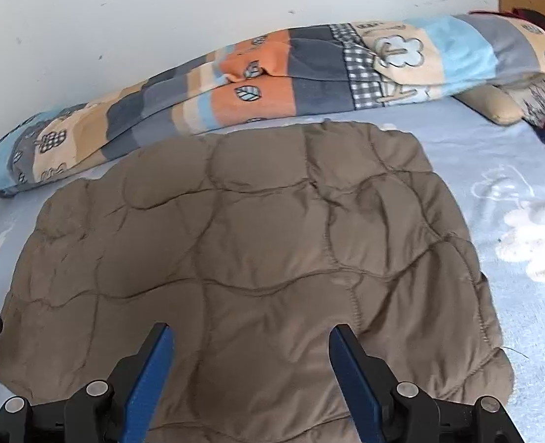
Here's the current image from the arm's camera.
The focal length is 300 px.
[request] Tell me how far it is between the spot at pixel (287,405) and the spot at pixel (250,266).
Options: 10cm | 17cm
[reply] 10cm
[request] For this image, is the spot at pixel (23,232) less than 140cm away from the camera?
Options: Yes | No
[reply] Yes
[request] Ranking the spot at pixel (106,47) and the spot at pixel (240,181) by distance from the camera, which comes out farther?
Options: the spot at pixel (240,181) | the spot at pixel (106,47)
[reply] the spot at pixel (106,47)
[request] Let me know the depth of the spot at pixel (86,300).
Options: 10cm | 21cm | 44cm
[reply] 21cm
[request] Determine the additional camera distance of the spot at pixel (158,129) over the spot at pixel (250,266).
Options: 45cm | 18cm | 28cm
[reply] 45cm
[request] How far is the spot at pixel (287,405) from me, looking through this camera?
Options: 15cm | 31cm | 62cm | 126cm
[reply] 15cm
